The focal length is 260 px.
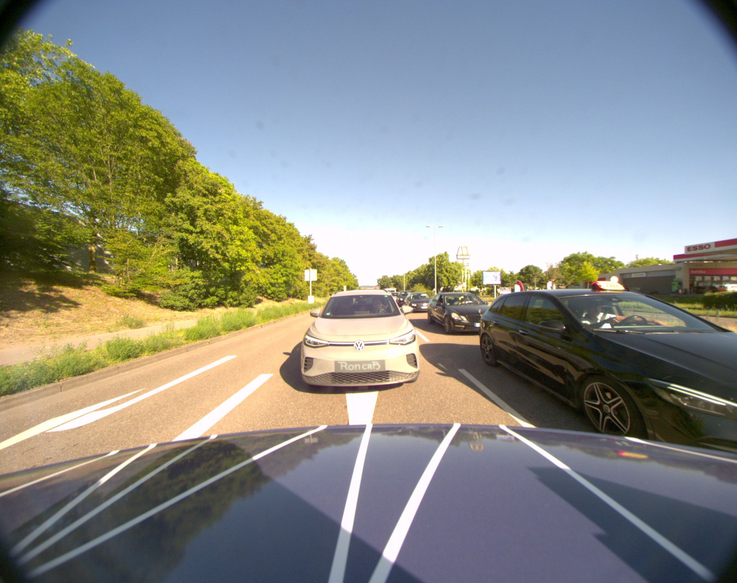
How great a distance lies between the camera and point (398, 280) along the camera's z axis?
231 ft

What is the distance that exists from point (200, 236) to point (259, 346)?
9940 mm

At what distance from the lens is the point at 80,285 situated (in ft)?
41.5

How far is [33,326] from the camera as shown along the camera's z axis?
8.51 metres

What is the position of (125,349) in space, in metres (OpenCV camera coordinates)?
(-5.59, 1.27, 5.91)

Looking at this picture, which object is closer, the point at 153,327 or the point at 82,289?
the point at 153,327

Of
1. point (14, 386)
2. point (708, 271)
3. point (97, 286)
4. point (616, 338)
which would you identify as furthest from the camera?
point (708, 271)

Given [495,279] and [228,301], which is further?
[495,279]

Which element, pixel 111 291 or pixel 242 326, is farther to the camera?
pixel 111 291

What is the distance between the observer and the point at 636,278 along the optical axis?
1606 inches

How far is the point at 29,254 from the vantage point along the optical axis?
998cm

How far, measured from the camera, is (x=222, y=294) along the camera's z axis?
689 inches

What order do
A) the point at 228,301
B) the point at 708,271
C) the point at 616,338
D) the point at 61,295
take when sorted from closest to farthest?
the point at 616,338
the point at 61,295
the point at 228,301
the point at 708,271

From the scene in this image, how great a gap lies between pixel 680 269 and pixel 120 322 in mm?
56999

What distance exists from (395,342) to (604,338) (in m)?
3.21

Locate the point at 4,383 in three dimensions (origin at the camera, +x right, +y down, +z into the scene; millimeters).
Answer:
(-5749, 1404, 4078)

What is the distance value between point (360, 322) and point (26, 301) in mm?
13513

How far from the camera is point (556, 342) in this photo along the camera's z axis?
3.14 m

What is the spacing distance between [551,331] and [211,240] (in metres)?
16.3

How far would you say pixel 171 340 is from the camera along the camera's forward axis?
7449mm

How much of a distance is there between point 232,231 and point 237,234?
1.48 feet

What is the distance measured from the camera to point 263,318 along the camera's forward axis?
13748 mm

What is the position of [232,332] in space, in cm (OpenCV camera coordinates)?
(-549, 154, 1035)
